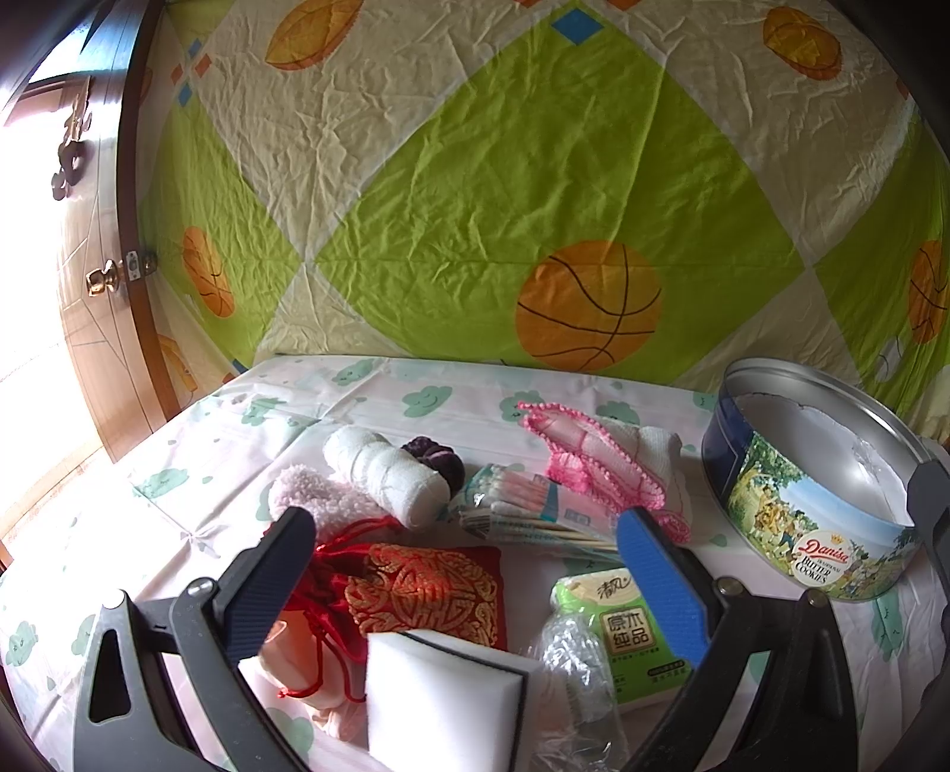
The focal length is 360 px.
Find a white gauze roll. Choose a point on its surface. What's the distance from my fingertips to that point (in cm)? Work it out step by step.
Where the fingertips would meet: pixel (463, 500), depth ≈ 13.1 cm
White gauze roll: pixel (404, 486), depth ≈ 17.5 cm
Ahead = object depth − fingertip depth = 17.5 − 13.1 = 4.4 cm
Right of the fingertips ≈ -3.0 cm
Down from the fingertips ≈ 0.5 cm
Total distance = √(ahead² + right² + down²) = √(4.4² + (-3.0)² + 0.5²) = 5.3 cm
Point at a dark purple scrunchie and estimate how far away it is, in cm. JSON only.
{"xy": [437, 456], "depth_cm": 22.9}
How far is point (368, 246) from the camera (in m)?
0.35
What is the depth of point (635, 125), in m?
0.22
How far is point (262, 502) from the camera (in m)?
0.23
